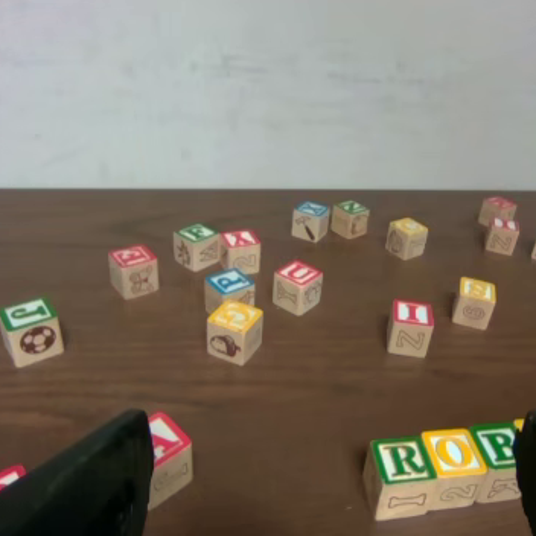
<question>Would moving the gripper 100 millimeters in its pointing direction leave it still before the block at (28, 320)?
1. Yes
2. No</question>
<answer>1</answer>
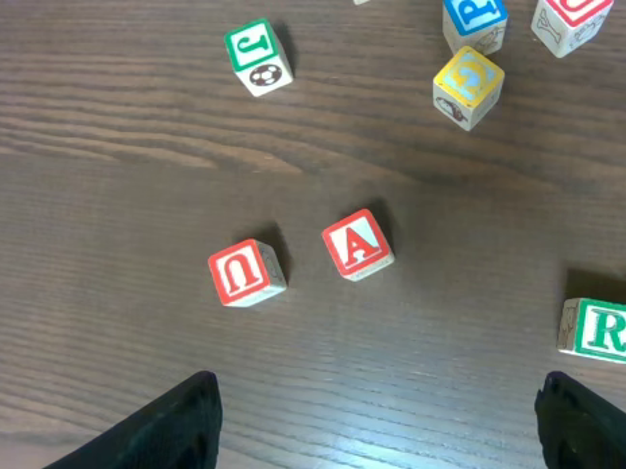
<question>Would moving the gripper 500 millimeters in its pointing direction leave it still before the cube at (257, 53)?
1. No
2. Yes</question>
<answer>1</answer>
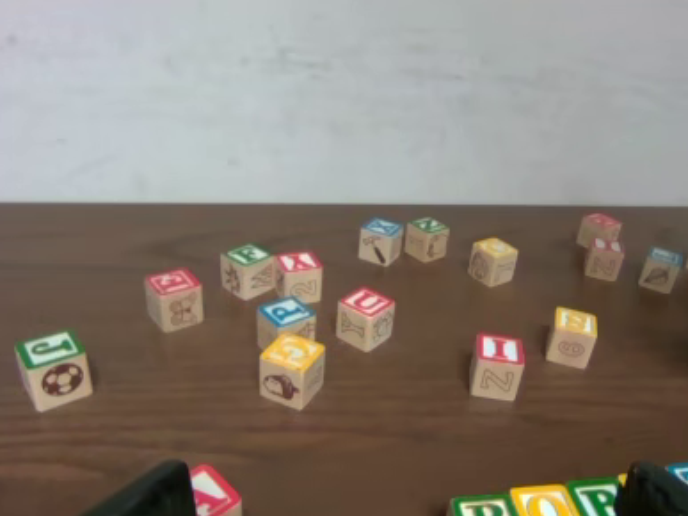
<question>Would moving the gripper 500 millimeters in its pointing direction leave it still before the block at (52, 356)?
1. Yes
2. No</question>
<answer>2</answer>
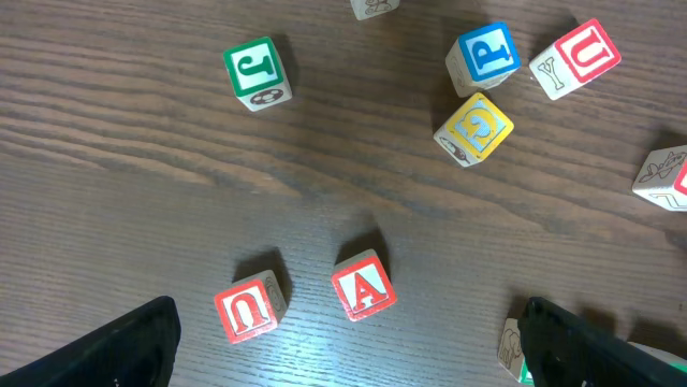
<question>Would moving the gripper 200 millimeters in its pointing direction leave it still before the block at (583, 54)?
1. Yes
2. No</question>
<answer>2</answer>
